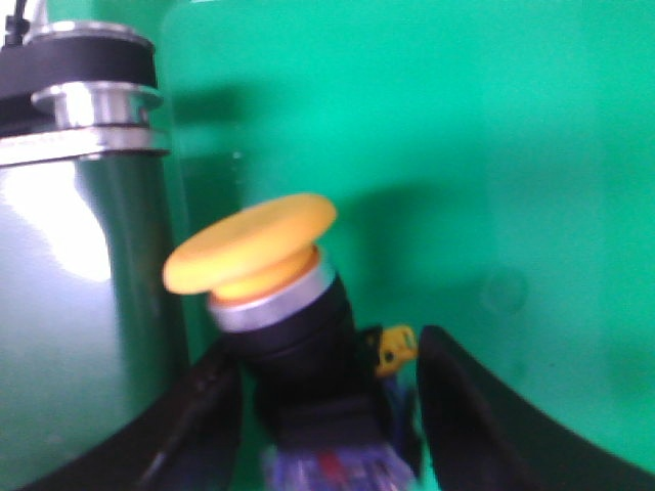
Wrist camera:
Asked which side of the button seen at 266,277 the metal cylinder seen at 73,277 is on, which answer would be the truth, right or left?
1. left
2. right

1

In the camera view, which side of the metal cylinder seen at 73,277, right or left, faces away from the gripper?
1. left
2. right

1

